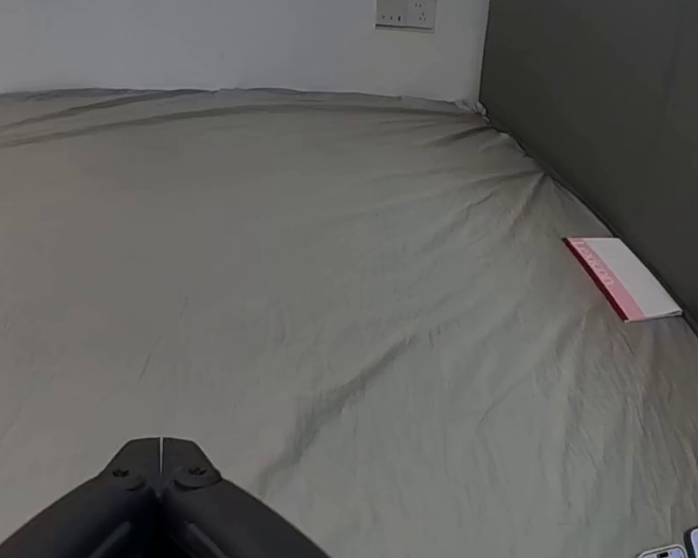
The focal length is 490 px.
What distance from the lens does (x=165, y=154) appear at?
913mm

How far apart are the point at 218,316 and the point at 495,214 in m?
0.559

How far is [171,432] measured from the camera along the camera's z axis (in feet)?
1.421

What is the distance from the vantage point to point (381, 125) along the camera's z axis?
1.201 metres

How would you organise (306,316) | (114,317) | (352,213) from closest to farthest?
(114,317) → (306,316) → (352,213)

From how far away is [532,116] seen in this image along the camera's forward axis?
1.156 metres

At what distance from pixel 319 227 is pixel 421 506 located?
1.507ft

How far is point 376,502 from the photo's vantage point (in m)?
0.426

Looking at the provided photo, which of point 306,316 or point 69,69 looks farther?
point 69,69

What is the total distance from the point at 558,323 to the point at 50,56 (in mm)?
1393

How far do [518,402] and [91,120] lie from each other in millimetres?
1072

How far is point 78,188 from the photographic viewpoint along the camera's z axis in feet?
2.506

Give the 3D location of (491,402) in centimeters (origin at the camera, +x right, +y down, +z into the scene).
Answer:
(16.6, 13.6, 54.3)

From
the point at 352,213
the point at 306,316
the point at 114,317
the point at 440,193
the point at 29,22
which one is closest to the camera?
the point at 114,317

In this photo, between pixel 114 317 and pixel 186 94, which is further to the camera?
pixel 186 94

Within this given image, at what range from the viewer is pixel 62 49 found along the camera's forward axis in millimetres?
1112

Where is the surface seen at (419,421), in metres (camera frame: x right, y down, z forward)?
(0.079, 0.145, 0.507)

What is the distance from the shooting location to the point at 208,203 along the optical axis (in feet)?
2.571

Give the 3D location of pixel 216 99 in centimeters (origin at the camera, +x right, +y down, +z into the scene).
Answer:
(-33.4, -48.4, 122.1)

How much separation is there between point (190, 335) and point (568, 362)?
0.477 meters

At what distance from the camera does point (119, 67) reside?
1189 millimetres

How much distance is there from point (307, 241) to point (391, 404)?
304 millimetres

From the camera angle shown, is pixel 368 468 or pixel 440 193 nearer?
pixel 368 468
